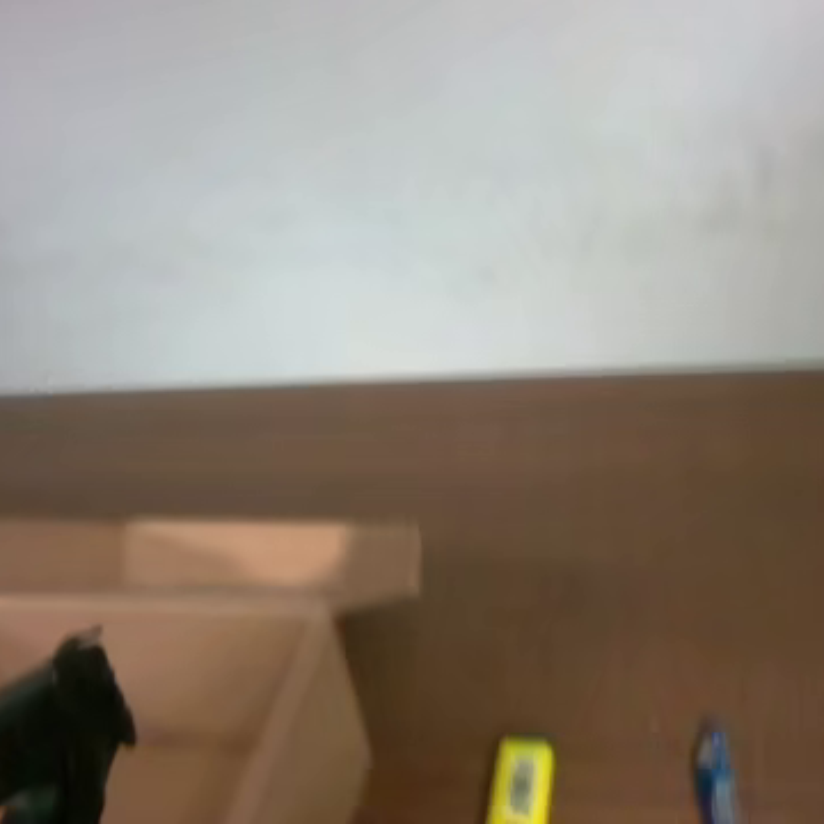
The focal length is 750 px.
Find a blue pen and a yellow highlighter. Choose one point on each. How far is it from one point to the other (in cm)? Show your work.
Blue pen: at (712, 754), depth ≈ 34.3 cm
Yellow highlighter: at (525, 751), depth ≈ 34.4 cm
Difference in the image plane ≈ 8.7 cm
Depth difference = 34.4 - 34.3 = 0.1 cm
Straight-line distance = sqrt(difference in the image plane^2 + depth difference^2) = sqrt(8.7^2 + 0.1^2) = 8.7 cm
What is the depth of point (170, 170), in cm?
62.7
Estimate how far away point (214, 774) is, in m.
0.361
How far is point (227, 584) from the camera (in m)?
0.460
